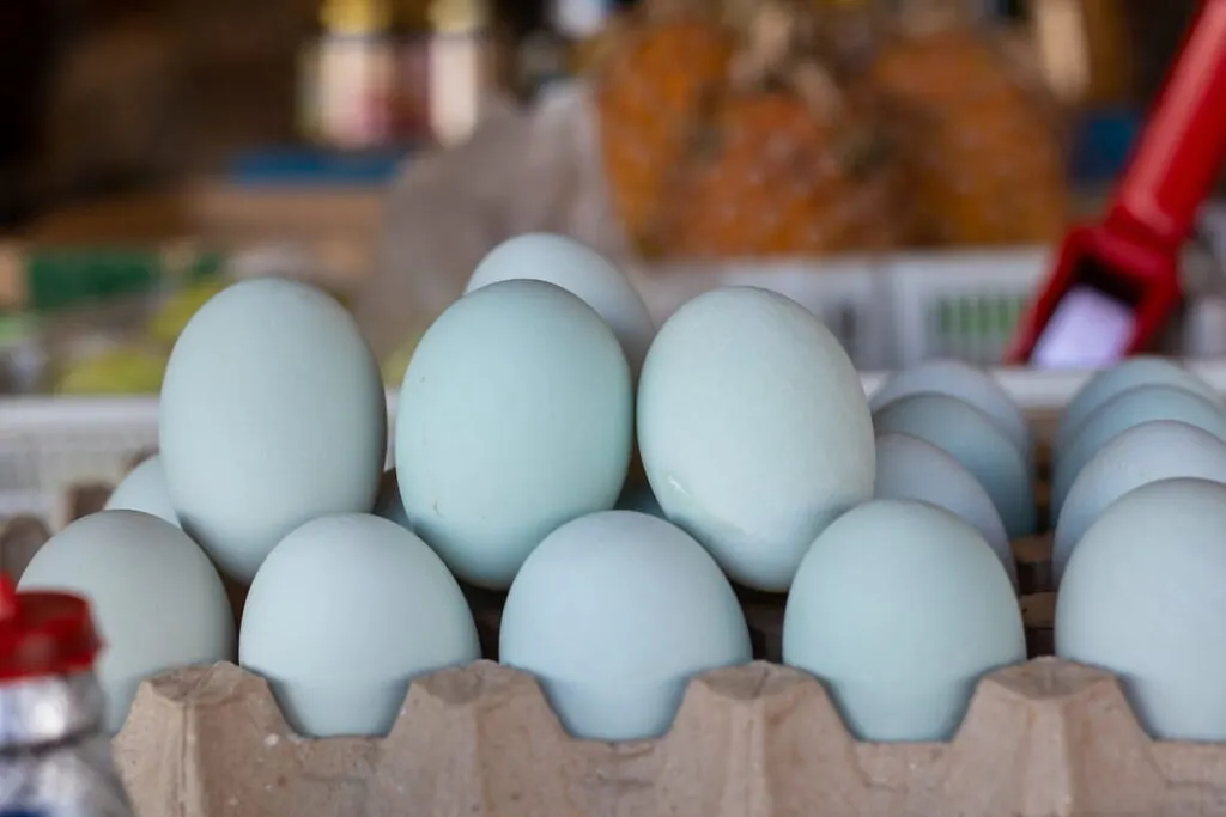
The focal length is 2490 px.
Tell me how wide the egg at pixel 268,418 is. Reply in plain English.
=> I'd estimate 4.7 cm.
Would the egg shell at pixel 511,425 make it through a 3 cm-wide passage? Yes or no?
=> no
Along the viewing direction, how far away is the egg shell at pixel 511,425? Reply in plain English.
=> Around 49.8 cm.
What's the straight distance from the egg shell at pixel 511,425 over to the egg at pixel 268,418? Reply in plain English.
=> About 5.1 cm.
Given the white plastic bag at pixel 484,209 and the egg at pixel 268,418, return the one farther from the camera. Reply in plain English.
=> The white plastic bag is deeper.
